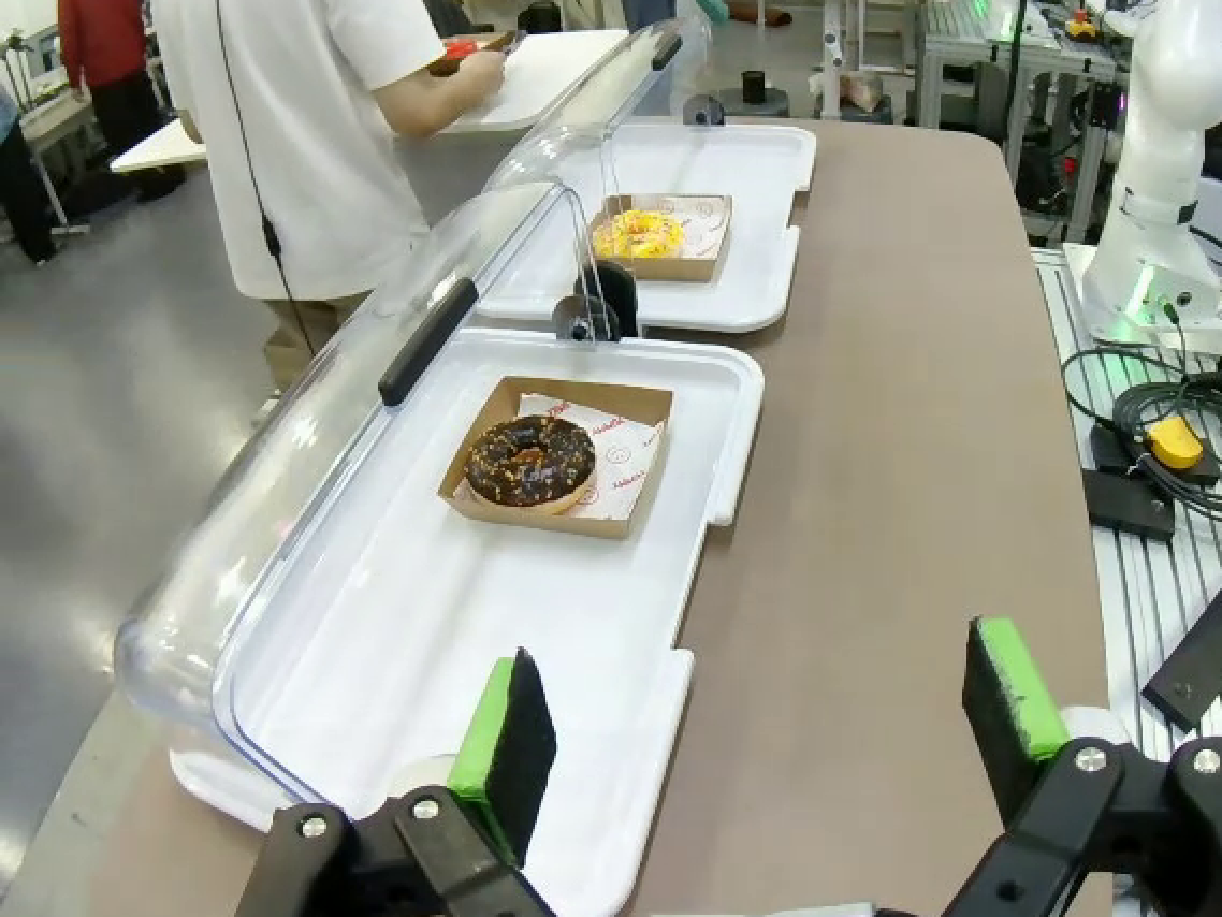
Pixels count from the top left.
What displacement of the person at 303,74, in camera-frame left/right, up/down and forward/back, would make it coincide with the chocolate donut at 529,462? Report lengths in cm. A rough figure will do.

right by 36 cm, then down by 46 cm, then back by 26 cm

In camera terms, the target is the yellow-glazed donut at 638,230: what left/right, up/down and forward/back move should the person at 303,74 make to get there? Report lengths in cm. A rough figure will do.

right by 42 cm, then down by 23 cm, then back by 4 cm

Is the chocolate donut at 529,462 more than 3.8 cm wide from edge to edge?

yes

